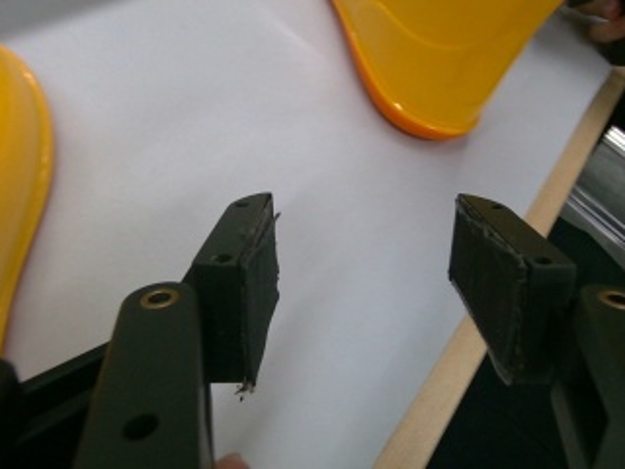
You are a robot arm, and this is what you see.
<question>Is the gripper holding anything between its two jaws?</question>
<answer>No, the space between the jaws is empty.</answer>
<question>What distance is the point near 432,59 from the camera at?</question>
<answer>Approx. 18.9cm</answer>
<question>Checking: how far is point 358,247 from the point near 432,59?</question>
<answer>Approx. 9.2cm</answer>
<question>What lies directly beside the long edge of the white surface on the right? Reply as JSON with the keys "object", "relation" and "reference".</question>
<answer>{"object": "light wooden strip", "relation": "next to", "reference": "white surface"}</answer>
<question>Point 508,184 and point 286,319: which one is nearer to the camera?</question>
<answer>Point 286,319</answer>
<question>Camera-to-point 28,200 range?</question>
<answer>Approx. 14.8cm</answer>
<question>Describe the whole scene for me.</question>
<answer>Two dark gripper jaws with worn pads are open above a plain white surface. Smooth yellow-orange objects with rounded edges are partly visible at the top and at the left. A light wooden strip runs diagonally along the right, with a darker area beyond it.</answer>
